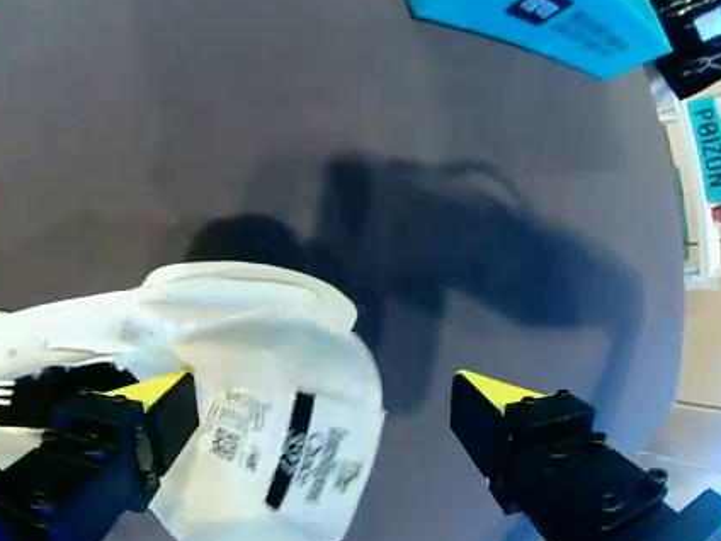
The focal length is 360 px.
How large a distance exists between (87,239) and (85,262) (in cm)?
1.4

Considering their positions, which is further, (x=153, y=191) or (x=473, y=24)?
(x=473, y=24)

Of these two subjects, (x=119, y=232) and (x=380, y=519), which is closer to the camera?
(x=119, y=232)

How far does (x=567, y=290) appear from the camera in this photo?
328 millimetres

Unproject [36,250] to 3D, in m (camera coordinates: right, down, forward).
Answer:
(-0.196, -0.008, 0.151)

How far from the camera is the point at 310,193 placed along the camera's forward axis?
0.22 metres

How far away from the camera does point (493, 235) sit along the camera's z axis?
283mm

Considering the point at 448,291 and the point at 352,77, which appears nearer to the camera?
the point at 352,77

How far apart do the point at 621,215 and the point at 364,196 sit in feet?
1.27

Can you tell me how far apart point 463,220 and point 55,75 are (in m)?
0.32

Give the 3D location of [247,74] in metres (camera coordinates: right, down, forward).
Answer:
(-0.073, -0.131, 0.204)

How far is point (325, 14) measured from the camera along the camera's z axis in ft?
0.74

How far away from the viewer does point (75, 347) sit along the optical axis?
114 millimetres

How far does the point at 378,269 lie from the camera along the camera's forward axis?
0.24m

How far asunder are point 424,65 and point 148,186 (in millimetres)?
231

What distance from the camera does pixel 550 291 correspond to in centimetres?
31.5

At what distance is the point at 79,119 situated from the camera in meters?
0.16
